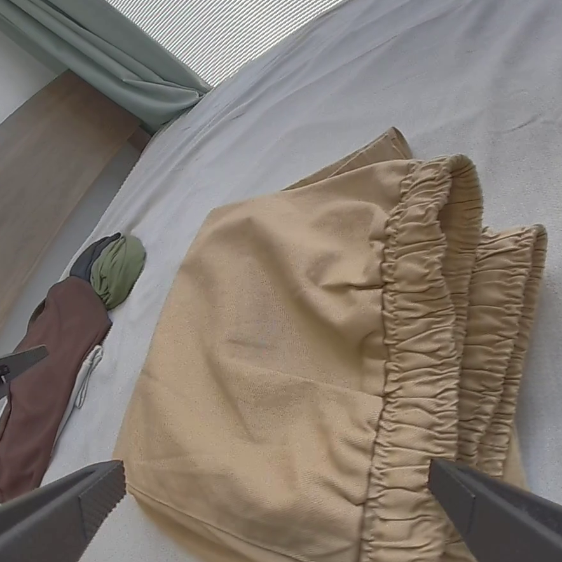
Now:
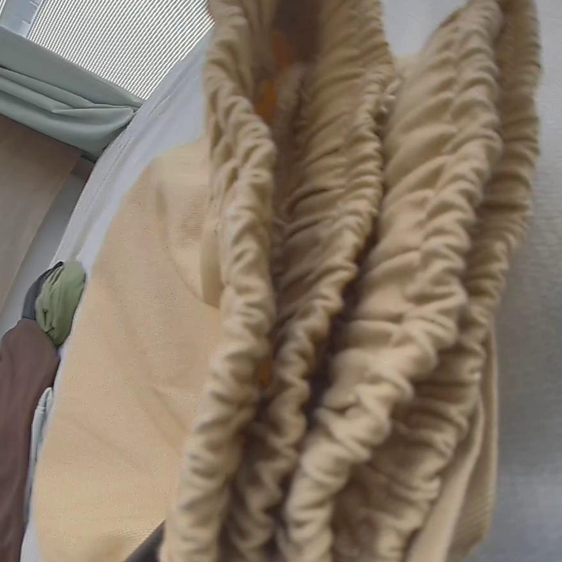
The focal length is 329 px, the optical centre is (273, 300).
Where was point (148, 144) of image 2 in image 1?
[221, 148]
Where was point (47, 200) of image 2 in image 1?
[100, 163]
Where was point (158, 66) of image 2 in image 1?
[230, 56]
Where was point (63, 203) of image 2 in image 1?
[115, 169]
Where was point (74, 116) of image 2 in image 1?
[141, 88]
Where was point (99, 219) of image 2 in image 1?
[162, 203]
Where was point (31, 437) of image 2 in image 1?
[74, 385]
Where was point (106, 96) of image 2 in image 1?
[175, 74]
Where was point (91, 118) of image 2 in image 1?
[158, 94]
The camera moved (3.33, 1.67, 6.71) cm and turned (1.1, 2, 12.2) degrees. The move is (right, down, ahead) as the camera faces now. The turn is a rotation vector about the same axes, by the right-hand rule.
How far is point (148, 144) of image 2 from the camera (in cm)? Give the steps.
Same point in image 1: (221, 148)
Lens distortion: too large to triangulate
Depth ≈ 44.7 cm
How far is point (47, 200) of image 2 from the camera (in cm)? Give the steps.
Same point in image 1: (100, 163)
Lens distortion: too large to triangulate
Depth ≈ 101.3 cm
